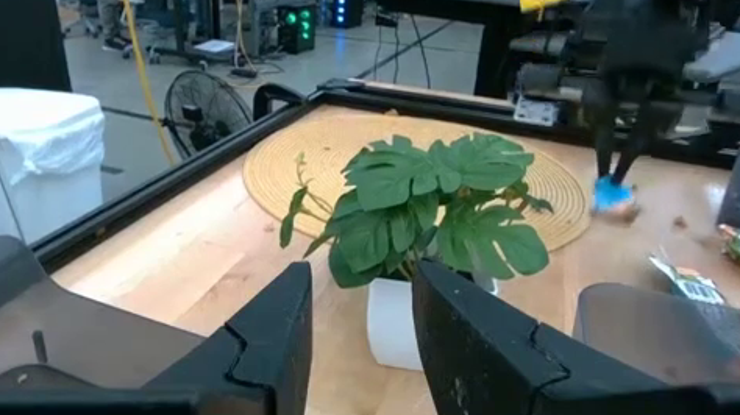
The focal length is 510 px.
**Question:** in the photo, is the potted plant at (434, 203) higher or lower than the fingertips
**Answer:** higher

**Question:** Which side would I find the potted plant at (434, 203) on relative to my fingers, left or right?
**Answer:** right

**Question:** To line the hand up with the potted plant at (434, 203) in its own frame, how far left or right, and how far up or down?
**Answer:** 46 millimeters right and 30 millimeters down

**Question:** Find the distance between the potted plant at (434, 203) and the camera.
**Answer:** 231 millimeters

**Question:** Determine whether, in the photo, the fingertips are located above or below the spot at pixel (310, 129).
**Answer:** below

